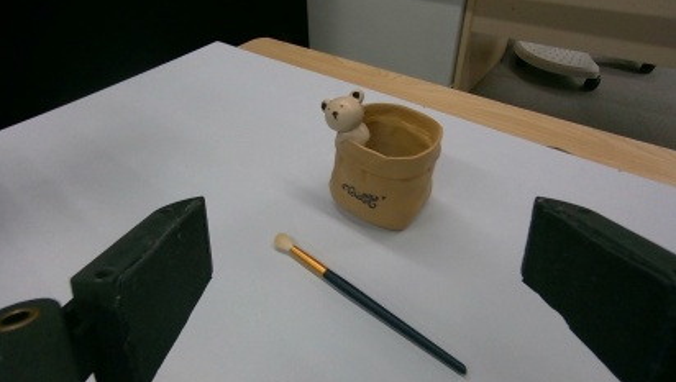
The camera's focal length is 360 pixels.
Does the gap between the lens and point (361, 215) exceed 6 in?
Yes.
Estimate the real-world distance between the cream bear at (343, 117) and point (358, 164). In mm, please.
35 mm.
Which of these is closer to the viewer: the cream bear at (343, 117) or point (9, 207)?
The cream bear at (343, 117).
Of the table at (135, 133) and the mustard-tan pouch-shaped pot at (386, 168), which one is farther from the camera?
The table.
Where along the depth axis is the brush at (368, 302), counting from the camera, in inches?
9.4 in.
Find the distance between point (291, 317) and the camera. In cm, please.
23.7 cm.
